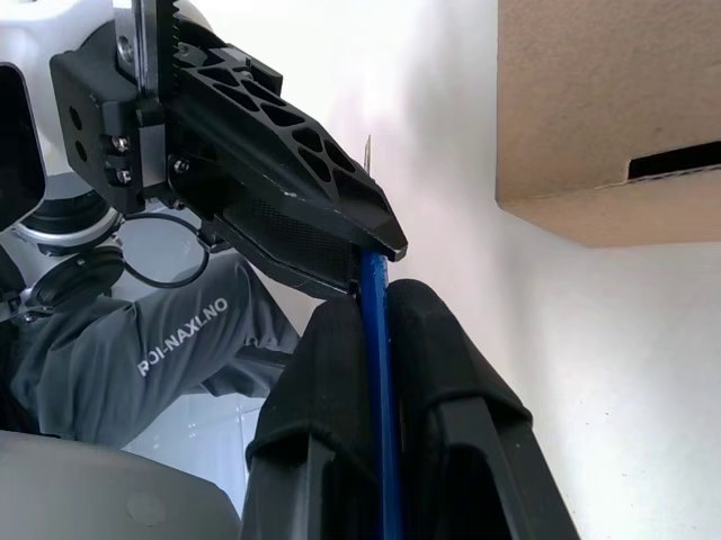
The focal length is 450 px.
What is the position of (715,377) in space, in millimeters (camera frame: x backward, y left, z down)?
(-141, -116, 35)

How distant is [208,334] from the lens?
68.7 centimetres

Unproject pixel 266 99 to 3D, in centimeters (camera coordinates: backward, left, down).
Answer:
(-12.4, 2.5, -4.8)

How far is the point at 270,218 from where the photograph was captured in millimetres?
131

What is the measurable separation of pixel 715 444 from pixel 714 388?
0.02m

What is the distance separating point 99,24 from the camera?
13.7 centimetres

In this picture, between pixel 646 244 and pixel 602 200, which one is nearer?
pixel 602 200

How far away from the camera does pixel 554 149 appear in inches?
4.19

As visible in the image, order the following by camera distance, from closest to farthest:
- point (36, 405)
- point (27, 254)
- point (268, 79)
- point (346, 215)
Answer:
point (346, 215) < point (268, 79) < point (27, 254) < point (36, 405)

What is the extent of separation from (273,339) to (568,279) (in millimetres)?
624

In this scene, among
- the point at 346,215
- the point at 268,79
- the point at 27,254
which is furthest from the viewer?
the point at 27,254

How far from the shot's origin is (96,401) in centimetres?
62.8

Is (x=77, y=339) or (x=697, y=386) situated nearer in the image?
(x=697, y=386)

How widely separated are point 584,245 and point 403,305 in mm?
126

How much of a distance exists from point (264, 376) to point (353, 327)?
758 millimetres

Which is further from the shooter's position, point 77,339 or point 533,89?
point 77,339

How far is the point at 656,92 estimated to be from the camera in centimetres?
9.2

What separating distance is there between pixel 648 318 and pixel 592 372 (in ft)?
0.09

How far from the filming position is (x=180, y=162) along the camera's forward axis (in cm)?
13.1

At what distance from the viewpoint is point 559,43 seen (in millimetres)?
107

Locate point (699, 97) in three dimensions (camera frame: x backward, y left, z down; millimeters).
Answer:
(-87, -69, -34)

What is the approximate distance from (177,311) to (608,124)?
26.41 inches

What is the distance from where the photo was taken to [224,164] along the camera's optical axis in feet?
0.39
